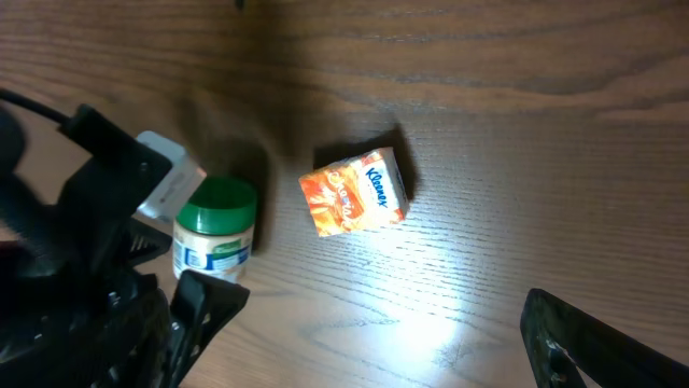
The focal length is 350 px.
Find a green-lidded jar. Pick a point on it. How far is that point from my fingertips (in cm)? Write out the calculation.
Where the fingertips would meet: at (340, 320), depth ≈ 9.5 cm
Green-lidded jar: at (216, 219), depth ≈ 28.0 cm
Forward = object depth - fingertip depth = 28.0 - 9.5 = 18.5 cm
Right of the fingertips ≈ -9.9 cm
Down from the fingertips ≈ -1.3 cm
Straight-line distance = sqrt(forward^2 + right^2 + down^2) = sqrt(18.5^2 + (-9.9)^2 + (-1.3)^2) = 21.0 cm
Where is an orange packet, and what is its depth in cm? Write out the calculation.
Position in the image: (355, 195)
Opposite edges: (310, 211), (401, 181)
Size in the image = sqrt((401 - 310)^2 + (211 - 181)^2) = 96 px
Physical size ≈ 7.5 cm
Distance = focal length * physical size / size in the image = 350 * 7.5 / 96 = 27.3 cm
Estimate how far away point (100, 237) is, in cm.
17.8
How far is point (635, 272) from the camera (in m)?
0.226
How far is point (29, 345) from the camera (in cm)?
15.8
